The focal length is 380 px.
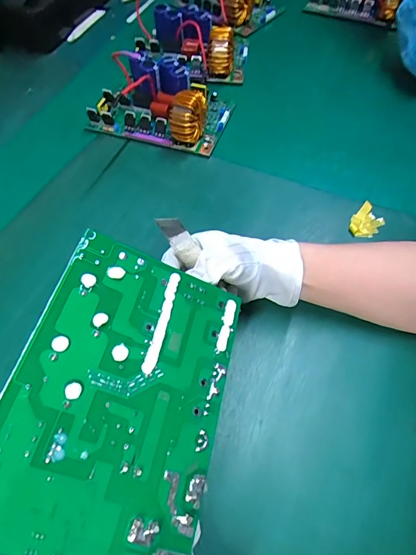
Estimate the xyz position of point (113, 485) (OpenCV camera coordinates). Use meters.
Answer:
(-0.056, 0.124, 0.226)

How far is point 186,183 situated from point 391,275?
0.28 metres

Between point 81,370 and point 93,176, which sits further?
point 93,176

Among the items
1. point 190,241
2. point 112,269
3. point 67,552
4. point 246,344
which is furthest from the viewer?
point 246,344

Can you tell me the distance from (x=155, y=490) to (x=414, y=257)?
305 mm

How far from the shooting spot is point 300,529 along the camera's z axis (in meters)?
0.31

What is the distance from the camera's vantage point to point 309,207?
0.49 meters

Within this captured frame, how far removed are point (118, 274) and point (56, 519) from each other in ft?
0.51

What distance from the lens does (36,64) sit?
0.65 meters

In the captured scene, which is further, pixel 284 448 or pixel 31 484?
pixel 284 448

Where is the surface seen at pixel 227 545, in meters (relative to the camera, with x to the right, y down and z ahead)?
(0.015, 0.213, 0.302)

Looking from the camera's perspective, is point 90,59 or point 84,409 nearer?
point 84,409

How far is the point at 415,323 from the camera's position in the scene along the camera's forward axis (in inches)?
14.83

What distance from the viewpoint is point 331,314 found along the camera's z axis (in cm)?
39.5

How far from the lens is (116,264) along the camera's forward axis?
0.941 ft

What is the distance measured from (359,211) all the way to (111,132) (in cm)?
36.1

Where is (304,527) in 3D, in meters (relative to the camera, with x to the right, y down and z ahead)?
(0.080, 0.206, 0.315)

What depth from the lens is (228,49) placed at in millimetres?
575

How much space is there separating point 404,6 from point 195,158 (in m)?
0.39

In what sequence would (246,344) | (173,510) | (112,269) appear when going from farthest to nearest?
1. (246,344)
2. (112,269)
3. (173,510)

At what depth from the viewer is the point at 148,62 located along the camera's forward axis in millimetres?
552

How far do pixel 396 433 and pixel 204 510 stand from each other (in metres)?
0.18

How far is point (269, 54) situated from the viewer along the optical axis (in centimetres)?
81.3
